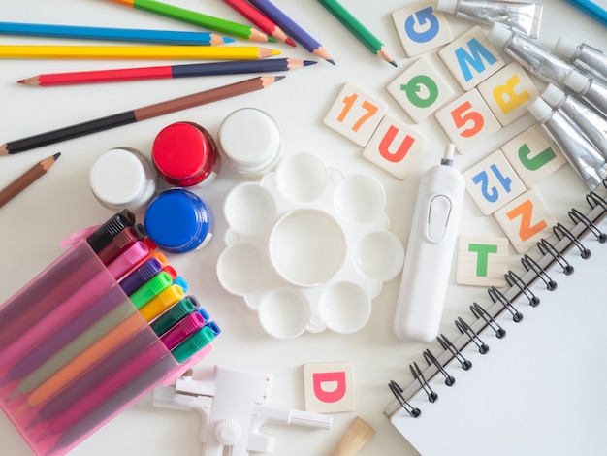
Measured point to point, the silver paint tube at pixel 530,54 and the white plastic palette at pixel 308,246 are 17.0 cm apart.
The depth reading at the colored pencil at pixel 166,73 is 50.0 cm.
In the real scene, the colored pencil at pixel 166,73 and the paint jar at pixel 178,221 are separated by 9.1 cm, point to point.
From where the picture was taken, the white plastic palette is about 50.6 cm away.
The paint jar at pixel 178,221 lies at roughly 47.5 cm from the camera.
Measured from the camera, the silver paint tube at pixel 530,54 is 49.8 cm away.
